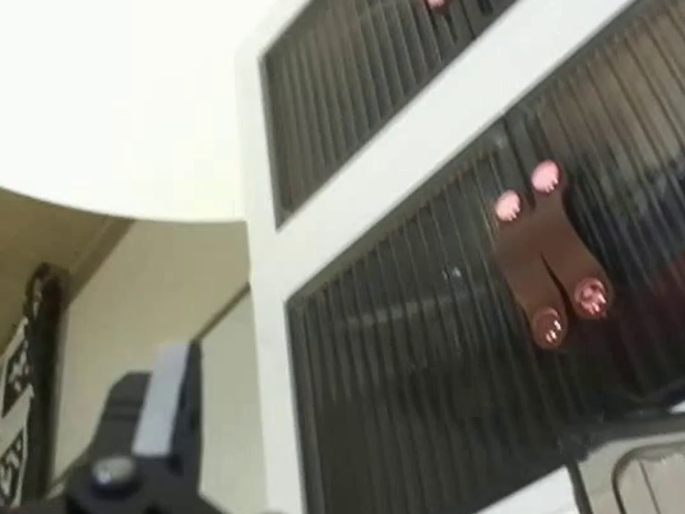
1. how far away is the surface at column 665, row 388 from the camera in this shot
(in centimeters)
38.5 centimeters.
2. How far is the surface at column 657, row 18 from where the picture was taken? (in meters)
0.459 meters.
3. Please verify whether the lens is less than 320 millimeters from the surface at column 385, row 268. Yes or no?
No.
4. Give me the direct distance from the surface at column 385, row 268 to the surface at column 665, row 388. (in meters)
0.207 meters.
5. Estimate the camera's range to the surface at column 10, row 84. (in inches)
33.9 inches.
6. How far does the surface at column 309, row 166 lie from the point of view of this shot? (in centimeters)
67.3 centimeters.
